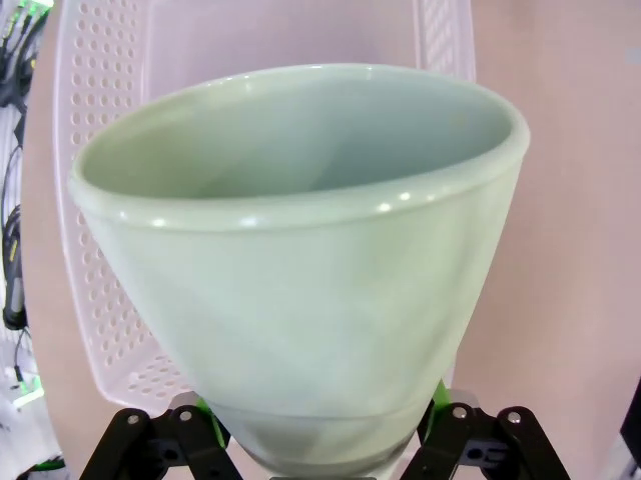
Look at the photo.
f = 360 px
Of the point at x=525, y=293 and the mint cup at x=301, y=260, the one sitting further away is the point at x=525, y=293.
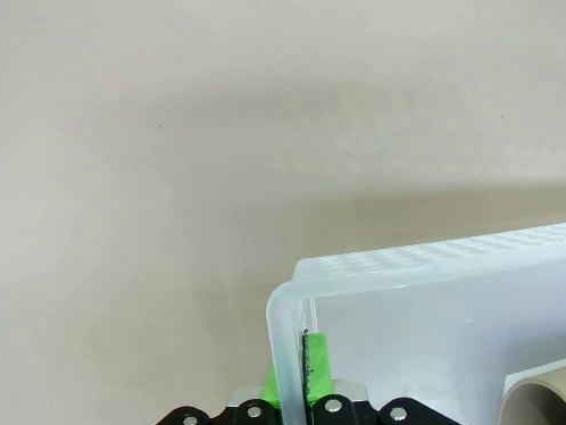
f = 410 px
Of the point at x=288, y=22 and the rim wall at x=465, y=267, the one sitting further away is the point at x=288, y=22.
